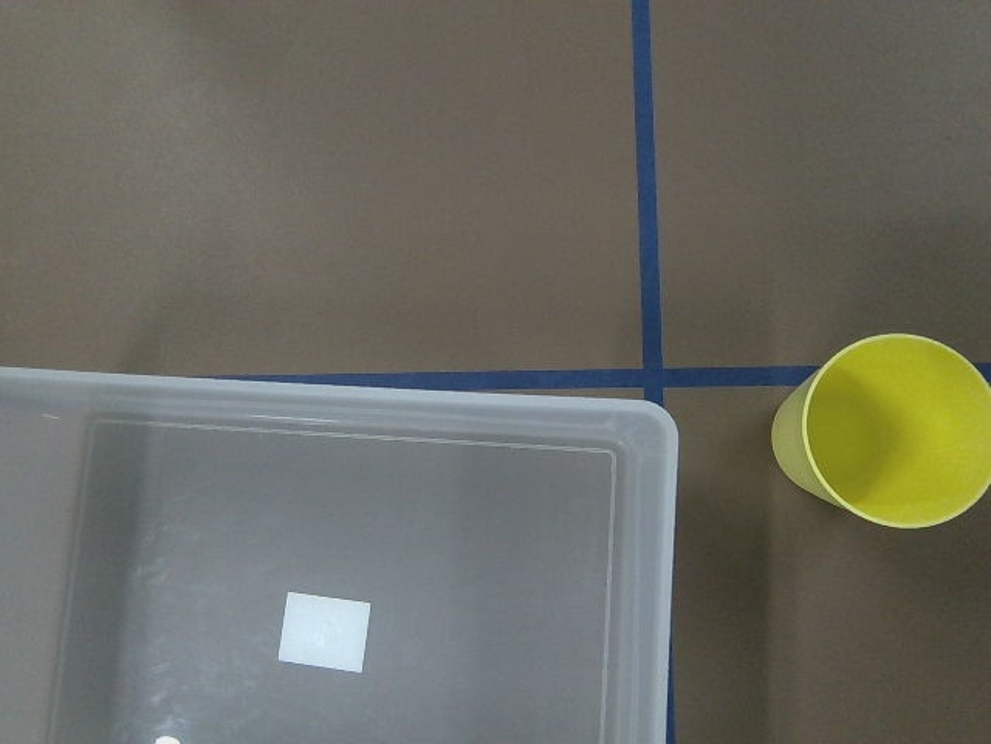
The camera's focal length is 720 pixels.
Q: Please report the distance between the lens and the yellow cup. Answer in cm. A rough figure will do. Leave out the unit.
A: 32
